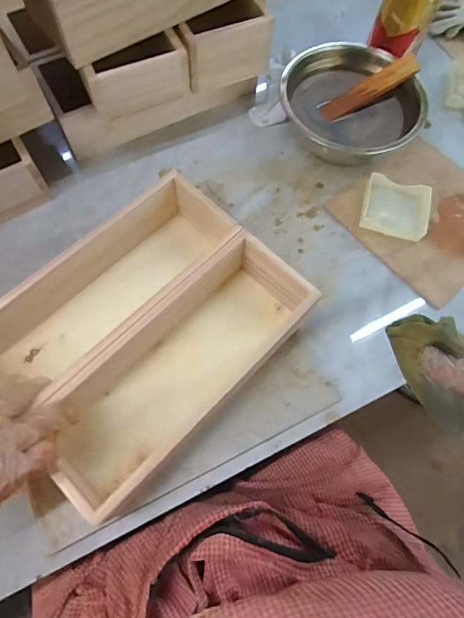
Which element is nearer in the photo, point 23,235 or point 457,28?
point 23,235

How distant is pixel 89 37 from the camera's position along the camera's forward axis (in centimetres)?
36.8

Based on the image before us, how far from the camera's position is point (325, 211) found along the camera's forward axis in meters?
0.49

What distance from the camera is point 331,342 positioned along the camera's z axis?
43.9cm

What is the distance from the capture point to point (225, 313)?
1.359 ft

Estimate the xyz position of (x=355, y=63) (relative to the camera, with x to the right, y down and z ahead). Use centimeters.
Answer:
(15.5, -31.0, 50.6)

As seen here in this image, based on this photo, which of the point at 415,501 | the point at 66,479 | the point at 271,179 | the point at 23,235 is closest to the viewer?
the point at 66,479

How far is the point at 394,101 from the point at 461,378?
38.4 centimetres

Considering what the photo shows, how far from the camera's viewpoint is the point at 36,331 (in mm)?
413

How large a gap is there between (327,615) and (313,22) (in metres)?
0.75

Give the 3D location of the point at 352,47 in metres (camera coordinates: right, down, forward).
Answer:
(0.153, -0.332, 0.508)

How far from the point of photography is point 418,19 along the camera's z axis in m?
0.50

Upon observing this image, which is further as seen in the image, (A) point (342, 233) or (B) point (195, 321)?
(A) point (342, 233)

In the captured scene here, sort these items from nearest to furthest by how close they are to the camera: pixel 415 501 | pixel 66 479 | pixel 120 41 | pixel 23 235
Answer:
1. pixel 66 479
2. pixel 120 41
3. pixel 23 235
4. pixel 415 501

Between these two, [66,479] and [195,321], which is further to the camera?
[195,321]

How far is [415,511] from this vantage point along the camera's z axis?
1159 mm

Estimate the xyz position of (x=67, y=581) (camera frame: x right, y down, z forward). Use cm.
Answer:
(-16.6, 27.4, 40.3)

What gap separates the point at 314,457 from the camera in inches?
18.29

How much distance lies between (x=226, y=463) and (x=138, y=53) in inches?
16.52

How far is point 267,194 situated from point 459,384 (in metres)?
0.31

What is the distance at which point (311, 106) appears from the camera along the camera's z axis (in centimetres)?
50.5

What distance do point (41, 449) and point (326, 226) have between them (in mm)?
378

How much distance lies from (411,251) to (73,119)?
1.390 ft
